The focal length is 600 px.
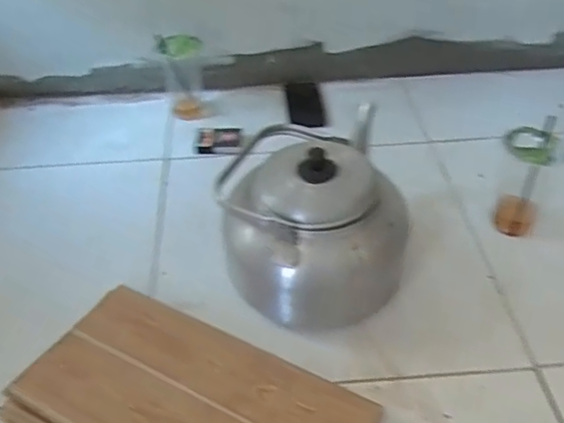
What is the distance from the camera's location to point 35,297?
4.686ft

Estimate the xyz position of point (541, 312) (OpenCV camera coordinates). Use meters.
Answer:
(0.358, 0.140, 0.836)

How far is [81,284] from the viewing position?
152.8cm

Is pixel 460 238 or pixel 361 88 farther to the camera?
pixel 361 88

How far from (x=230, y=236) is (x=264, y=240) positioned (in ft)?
0.23

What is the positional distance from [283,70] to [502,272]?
26.29 inches

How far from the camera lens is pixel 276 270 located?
0.79 metres

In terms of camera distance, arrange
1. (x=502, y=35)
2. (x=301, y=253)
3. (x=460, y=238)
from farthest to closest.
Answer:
(x=502, y=35), (x=460, y=238), (x=301, y=253)

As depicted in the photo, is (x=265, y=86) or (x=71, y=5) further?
(x=265, y=86)

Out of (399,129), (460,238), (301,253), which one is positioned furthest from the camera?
(399,129)

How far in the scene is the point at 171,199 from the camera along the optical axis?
1.03 meters

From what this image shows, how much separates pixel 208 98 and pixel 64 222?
47.0cm

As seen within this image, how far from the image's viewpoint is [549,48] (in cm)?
130.9

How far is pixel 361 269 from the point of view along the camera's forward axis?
780 millimetres

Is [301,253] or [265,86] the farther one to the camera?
[265,86]

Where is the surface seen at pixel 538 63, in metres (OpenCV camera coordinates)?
(0.569, -0.329, 1.328)

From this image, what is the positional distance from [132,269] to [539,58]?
112.5 cm

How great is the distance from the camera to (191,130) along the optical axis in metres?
1.16

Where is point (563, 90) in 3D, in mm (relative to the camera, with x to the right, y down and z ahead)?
(583, -251, 1241)

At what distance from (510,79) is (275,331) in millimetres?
831

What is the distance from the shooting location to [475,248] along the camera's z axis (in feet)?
3.04

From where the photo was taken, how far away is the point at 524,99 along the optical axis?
1.22 m

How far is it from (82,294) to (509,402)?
112.9 centimetres
